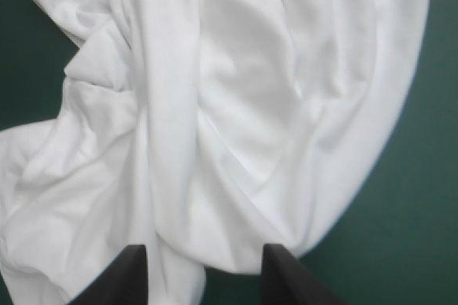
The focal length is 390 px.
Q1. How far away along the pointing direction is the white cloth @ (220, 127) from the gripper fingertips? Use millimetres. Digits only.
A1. 156

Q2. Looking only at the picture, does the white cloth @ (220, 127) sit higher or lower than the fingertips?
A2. higher

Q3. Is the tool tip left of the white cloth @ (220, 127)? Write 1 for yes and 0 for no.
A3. 1

